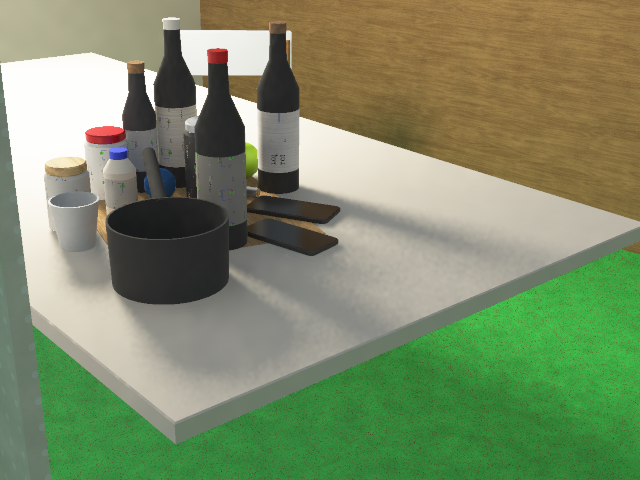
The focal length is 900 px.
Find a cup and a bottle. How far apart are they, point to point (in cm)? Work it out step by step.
Cup: at (75, 220), depth ≈ 135.1 cm
Bottle: at (222, 149), depth ≈ 132.5 cm
Difference across the image ≈ 24.7 cm
Depth difference = 135.1 − 132.5 = 2.6 cm
Total distance = √(difference across the image² + depth difference²) = √(24.7² + 2.6²) = 24.8 cm
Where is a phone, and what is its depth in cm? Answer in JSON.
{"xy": [293, 209], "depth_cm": 153.7}
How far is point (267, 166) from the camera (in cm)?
162.2
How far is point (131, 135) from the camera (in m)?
1.595
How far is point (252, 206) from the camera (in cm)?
154.9
